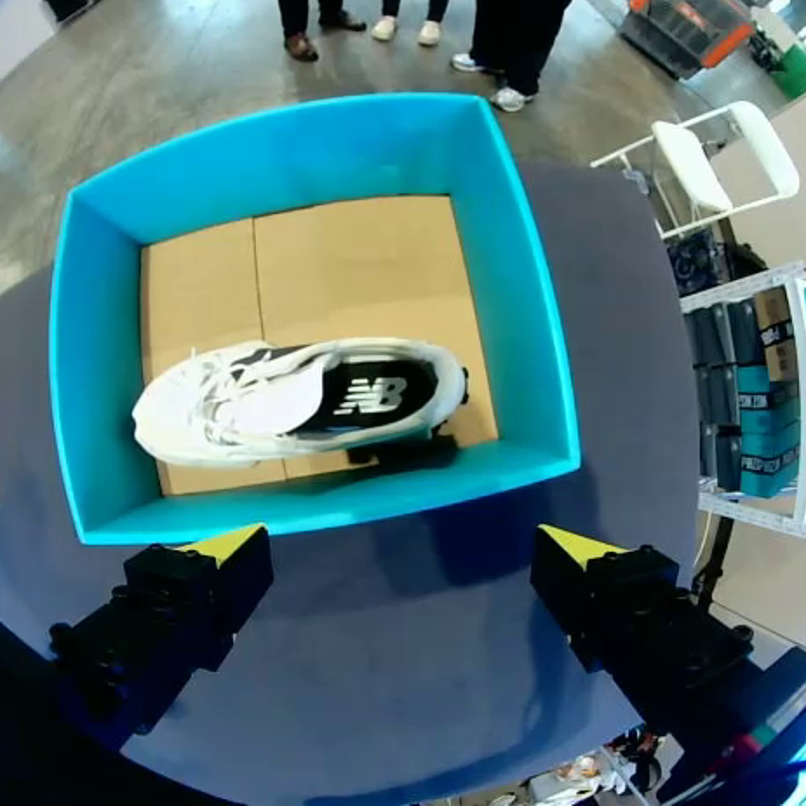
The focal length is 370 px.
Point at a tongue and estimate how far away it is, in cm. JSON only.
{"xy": [288, 401], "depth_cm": 22.5}
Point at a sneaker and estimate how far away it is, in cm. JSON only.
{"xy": [246, 404], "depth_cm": 23.9}
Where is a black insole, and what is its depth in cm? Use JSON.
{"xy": [366, 396], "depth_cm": 29.5}
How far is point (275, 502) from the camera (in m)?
0.25
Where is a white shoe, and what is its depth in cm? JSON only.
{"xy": [509, 100], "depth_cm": 114.5}
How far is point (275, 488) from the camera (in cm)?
30.1
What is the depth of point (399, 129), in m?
0.25
